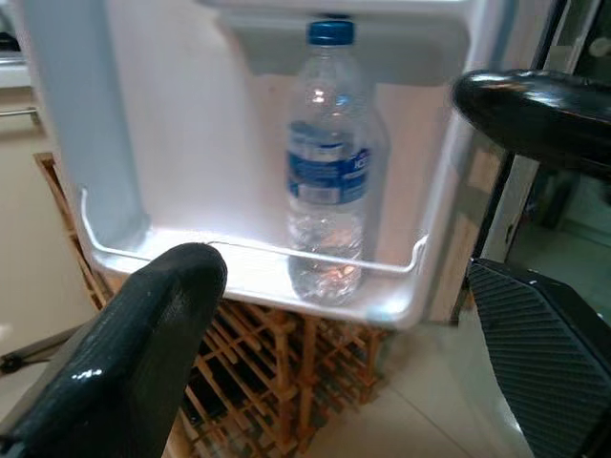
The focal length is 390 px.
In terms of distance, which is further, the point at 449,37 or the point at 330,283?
the point at 330,283

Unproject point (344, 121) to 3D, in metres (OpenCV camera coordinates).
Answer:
(0.027, -0.082, 0.300)

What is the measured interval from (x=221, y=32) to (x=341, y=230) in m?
0.20

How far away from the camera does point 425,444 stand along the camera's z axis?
863 mm

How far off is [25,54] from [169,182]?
0.15 metres

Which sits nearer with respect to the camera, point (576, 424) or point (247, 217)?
point (576, 424)

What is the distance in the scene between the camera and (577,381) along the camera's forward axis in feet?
0.21

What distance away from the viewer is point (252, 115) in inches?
14.07

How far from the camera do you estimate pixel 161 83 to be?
35.2 centimetres

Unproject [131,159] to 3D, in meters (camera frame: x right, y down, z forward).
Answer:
(-0.179, -0.069, 0.390)

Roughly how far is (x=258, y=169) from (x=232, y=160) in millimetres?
27

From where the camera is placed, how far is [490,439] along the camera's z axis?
863 millimetres

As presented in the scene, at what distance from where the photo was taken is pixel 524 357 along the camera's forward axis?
7.9 cm

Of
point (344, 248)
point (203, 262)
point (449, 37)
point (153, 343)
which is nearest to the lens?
point (153, 343)

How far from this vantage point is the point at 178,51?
1.112 feet

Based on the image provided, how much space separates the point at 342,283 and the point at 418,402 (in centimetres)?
71.4

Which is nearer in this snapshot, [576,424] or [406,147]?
[576,424]

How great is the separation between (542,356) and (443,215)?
0.817ft

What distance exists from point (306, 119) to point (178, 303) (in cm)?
25.5

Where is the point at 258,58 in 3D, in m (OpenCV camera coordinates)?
(-0.044, -0.145, 0.330)

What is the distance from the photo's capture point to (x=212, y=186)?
0.40 metres

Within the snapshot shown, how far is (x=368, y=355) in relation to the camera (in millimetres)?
879

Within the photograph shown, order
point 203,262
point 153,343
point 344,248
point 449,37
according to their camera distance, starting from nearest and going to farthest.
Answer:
point 153,343
point 203,262
point 449,37
point 344,248
